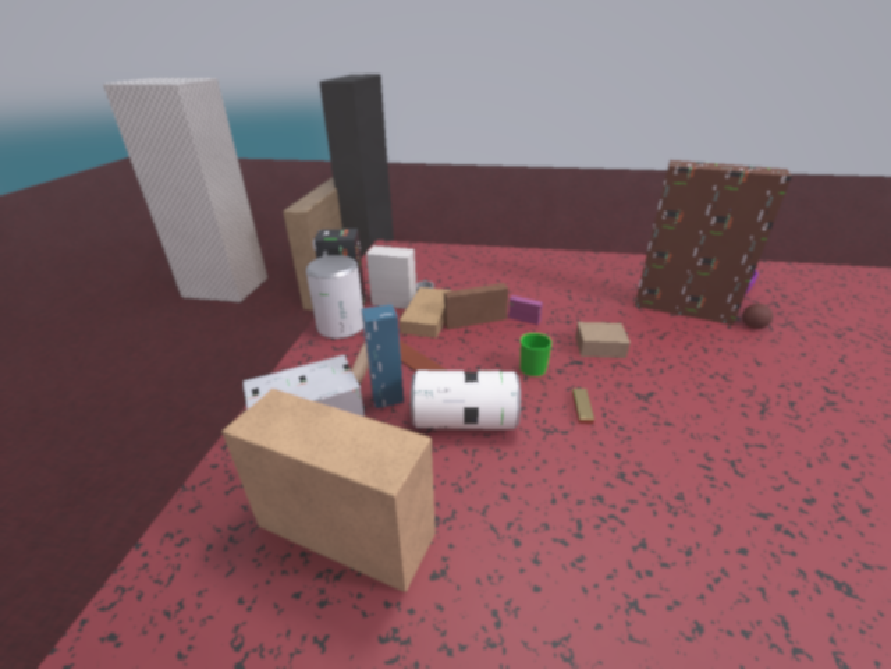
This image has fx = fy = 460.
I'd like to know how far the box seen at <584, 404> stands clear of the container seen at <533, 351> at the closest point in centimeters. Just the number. 5
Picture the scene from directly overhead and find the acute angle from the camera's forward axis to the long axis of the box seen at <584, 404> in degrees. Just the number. 5
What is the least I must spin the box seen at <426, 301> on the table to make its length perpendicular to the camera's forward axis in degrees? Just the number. 76
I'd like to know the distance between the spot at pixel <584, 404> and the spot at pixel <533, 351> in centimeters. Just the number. 9
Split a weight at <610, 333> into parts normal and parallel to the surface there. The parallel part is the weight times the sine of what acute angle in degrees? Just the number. 0
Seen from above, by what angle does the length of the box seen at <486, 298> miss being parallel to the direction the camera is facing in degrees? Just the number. 74
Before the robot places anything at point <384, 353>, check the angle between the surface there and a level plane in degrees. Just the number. 90
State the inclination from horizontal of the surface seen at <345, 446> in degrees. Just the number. 0
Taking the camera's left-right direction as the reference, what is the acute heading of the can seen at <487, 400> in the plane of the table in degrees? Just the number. 2
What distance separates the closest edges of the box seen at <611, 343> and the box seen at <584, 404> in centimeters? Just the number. 8
